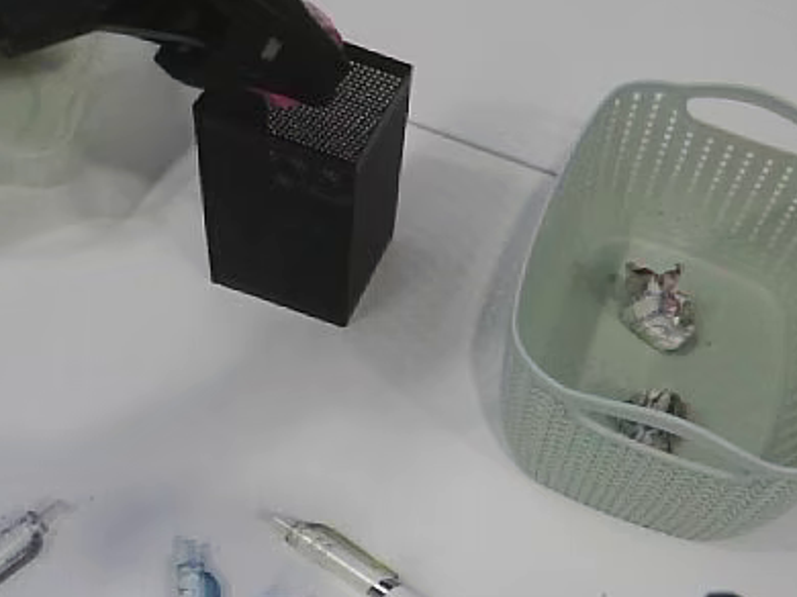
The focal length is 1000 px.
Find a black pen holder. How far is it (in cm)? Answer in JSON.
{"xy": [301, 178], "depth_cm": 42.4}
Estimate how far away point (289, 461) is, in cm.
45.0
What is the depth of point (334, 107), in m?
0.428
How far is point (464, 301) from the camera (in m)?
0.520
